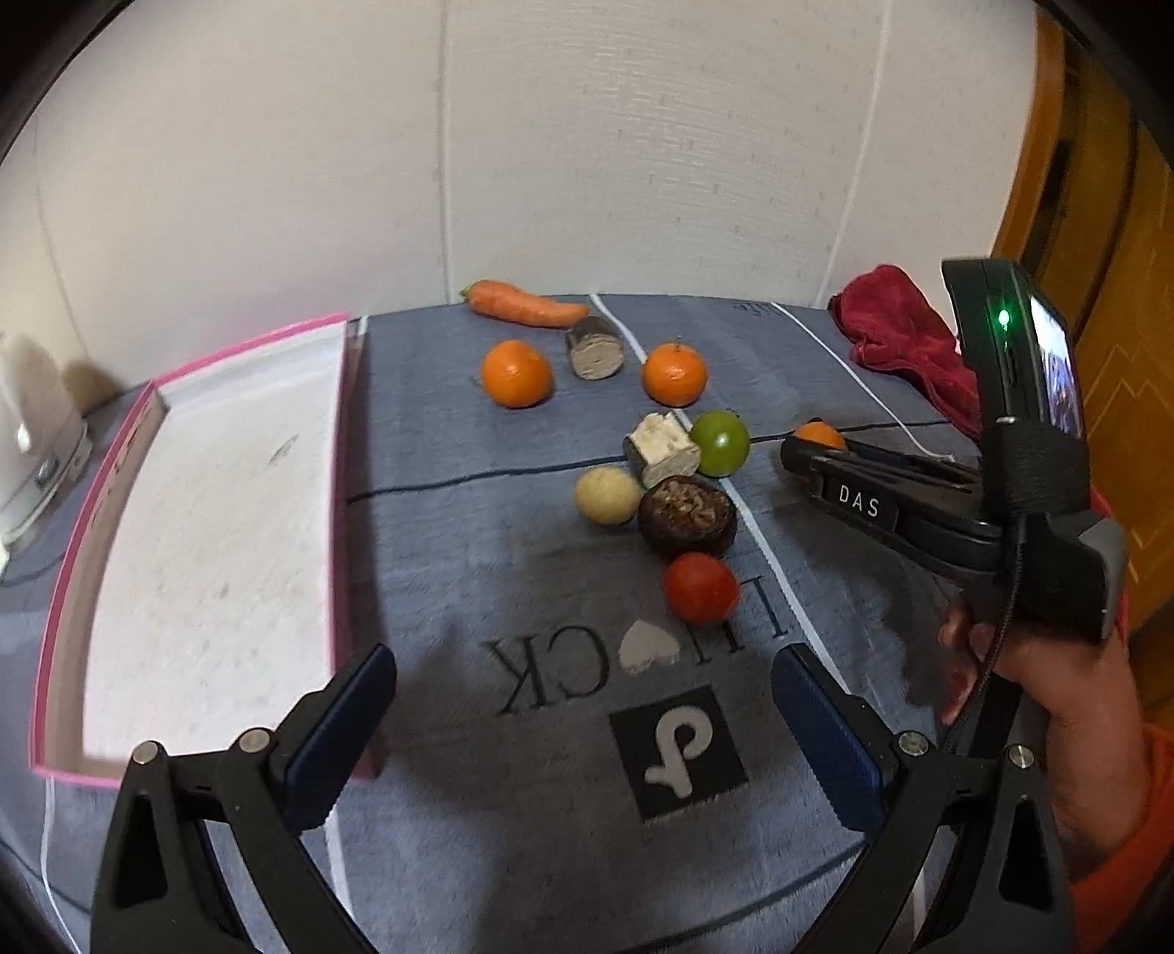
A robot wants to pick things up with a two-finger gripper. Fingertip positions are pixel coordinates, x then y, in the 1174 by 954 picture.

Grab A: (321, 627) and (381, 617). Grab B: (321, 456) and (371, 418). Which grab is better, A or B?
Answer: B

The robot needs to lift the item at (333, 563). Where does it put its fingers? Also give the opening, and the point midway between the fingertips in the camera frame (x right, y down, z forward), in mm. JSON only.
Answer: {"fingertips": [[324, 466], [368, 455]], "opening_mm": 26, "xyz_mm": [-121, -26, 206]}

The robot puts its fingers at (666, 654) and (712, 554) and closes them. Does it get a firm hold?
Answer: No

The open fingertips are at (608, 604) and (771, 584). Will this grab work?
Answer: Yes

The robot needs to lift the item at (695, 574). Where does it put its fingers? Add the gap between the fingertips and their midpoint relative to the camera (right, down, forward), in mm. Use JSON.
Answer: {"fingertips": [[643, 576], [748, 613]], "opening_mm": 47, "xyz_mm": [46, 34, 176]}

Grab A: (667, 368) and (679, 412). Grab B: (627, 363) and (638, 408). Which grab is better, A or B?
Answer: A

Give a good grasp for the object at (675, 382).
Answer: [[617, 399], [720, 379]]

